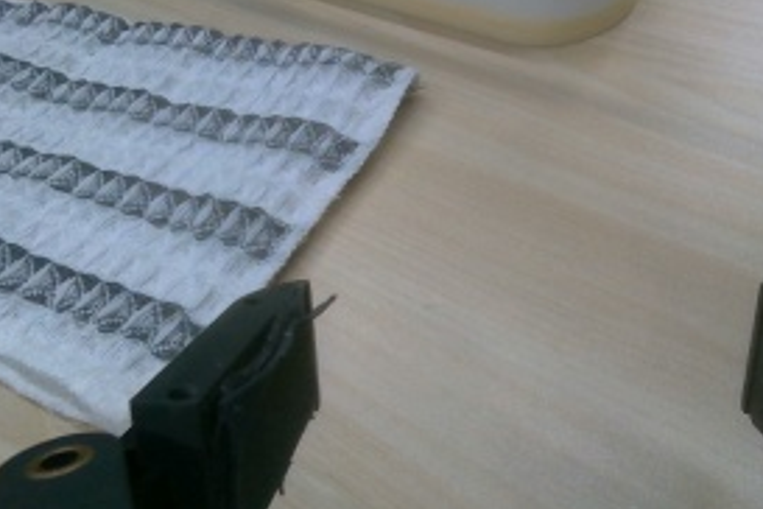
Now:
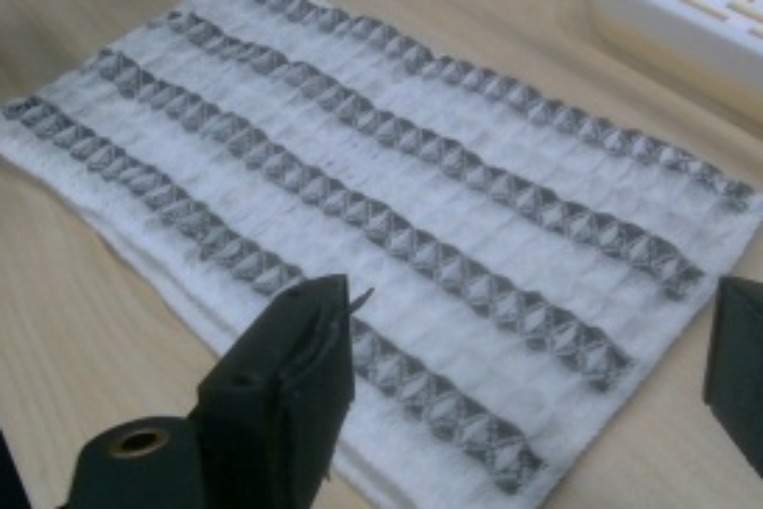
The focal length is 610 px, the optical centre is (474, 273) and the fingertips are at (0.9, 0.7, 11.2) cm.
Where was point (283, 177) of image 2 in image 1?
out of view
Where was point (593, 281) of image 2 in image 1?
[258, 171]
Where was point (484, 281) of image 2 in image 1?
[162, 196]
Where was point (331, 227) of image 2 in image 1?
[17, 187]
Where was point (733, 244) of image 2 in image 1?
[383, 113]
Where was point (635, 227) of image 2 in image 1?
[296, 119]
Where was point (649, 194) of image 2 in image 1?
[310, 90]
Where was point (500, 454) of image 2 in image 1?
[161, 331]
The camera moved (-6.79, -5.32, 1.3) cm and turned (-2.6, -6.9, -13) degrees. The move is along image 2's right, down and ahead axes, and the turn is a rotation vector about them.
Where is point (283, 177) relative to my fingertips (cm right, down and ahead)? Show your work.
In image 1: out of view, so can't triangulate
Depth ≈ 21.7 cm
Right of the camera = (x - centre x) * depth / focal length = (283 - 474) * 21.7 / 610 = -6.8 cm
Down from the camera = (y - centre y) * depth / focal length = (177 - 273) * 21.7 / 610 = -3.4 cm
Offset = (right, down, depth) - fingertips = (-6.8, -3.4, 21.7) - (0.9, 0.7, 11.2) = (-7.7, -4.1, 10.5) cm
Between the fingers? no
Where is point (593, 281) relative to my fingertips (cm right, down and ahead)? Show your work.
In image 1: (258, 171)
Lens distortion: small
Corrected for the turn = (258, 171) rotated by (2.6, 6.9, 13) degrees = (366, 109)
Disparity in x = 366 - 593 = -227 px
Pixels from centre = 366 - 474 = -108 px
Depth = (focal length * move right - pixels from centre * move ahead) / disparity = (610 * (-6.79) - (-108) * 1.3) / (-227) = (-4141.9 - (-140.4)) / (-227) = -4001.5 / (-227) = 17.6 cm
Right of the camera = (x - centre x) * depth / focal length = (593 - 474) * 17.6 / 610 = 3.4 cm
Down from the camera = (y - centre y) * depth / focal length = (281 - 273) * 17.6 / 610 = 0.2 cm
Offset = (right, down, depth) - fingertips = (3.4, 0.2, 17.6) - (0.9, 0.7, 11.2) = (2.5, -0.5, 6.4) cm
Between the fingers? no
